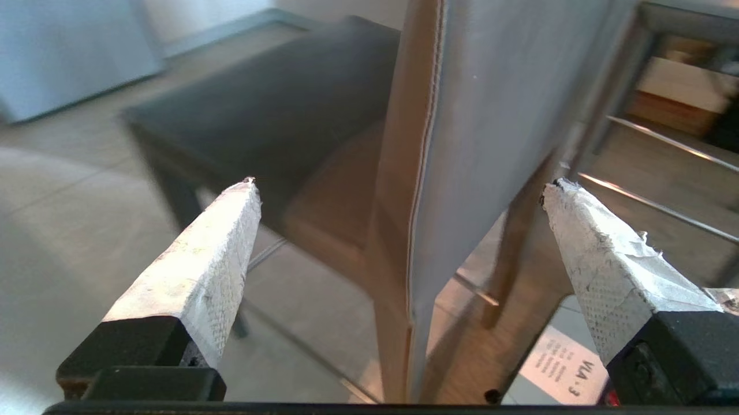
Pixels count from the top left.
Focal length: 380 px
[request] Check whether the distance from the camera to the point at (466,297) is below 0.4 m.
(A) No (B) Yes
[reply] (A) No
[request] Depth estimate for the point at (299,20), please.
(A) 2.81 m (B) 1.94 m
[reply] (B) 1.94 m
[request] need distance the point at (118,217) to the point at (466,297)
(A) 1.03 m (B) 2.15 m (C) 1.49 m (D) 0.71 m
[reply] (A) 1.03 m
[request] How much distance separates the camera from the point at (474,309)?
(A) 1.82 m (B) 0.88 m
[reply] (B) 0.88 m
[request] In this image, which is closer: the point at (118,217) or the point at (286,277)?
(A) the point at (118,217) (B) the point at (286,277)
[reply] (B) the point at (286,277)
